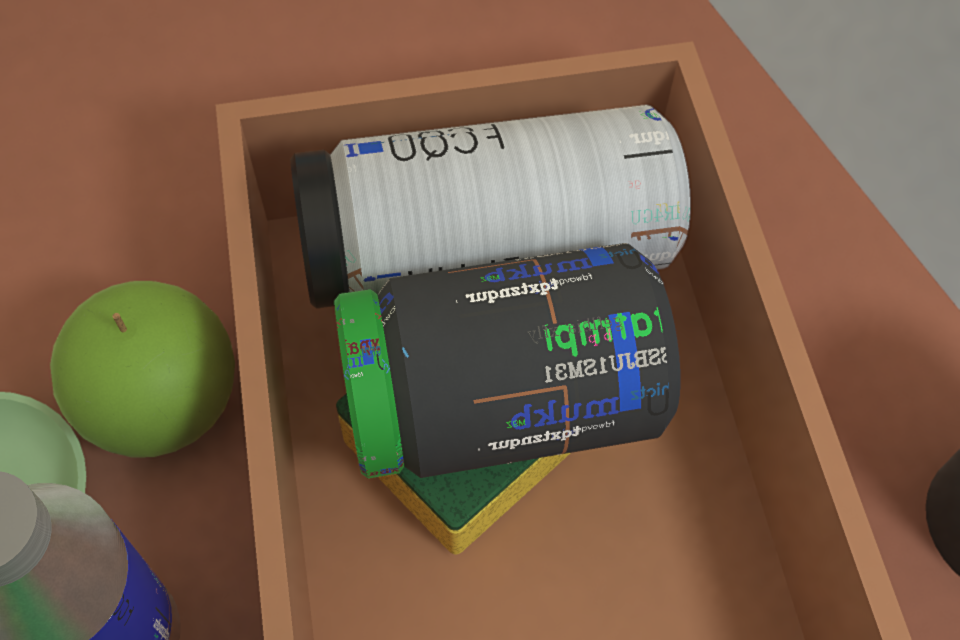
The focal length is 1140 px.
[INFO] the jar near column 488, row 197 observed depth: 410 millimeters
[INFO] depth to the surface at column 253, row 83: 563 millimeters
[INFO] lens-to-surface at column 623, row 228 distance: 420 millimeters
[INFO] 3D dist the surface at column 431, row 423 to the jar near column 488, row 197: 89 millimeters
